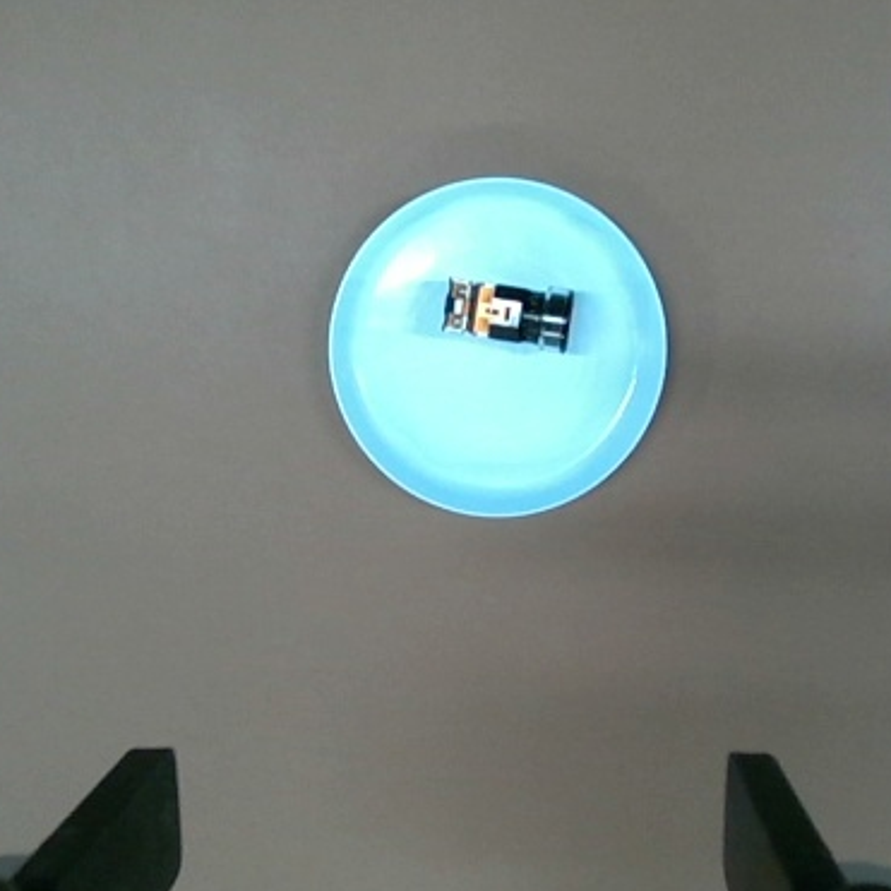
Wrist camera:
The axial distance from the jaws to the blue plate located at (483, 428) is 374 mm.
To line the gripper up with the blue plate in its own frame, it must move 43 mm up.
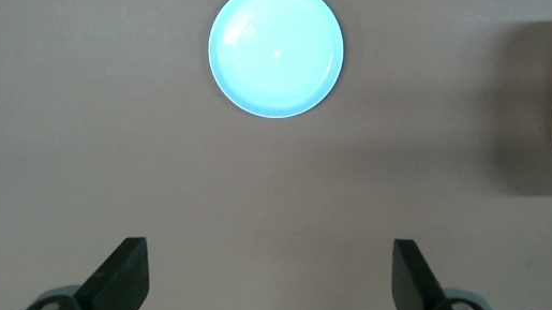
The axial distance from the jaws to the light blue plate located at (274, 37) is 428 mm.
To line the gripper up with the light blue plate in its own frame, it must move 121 mm up.
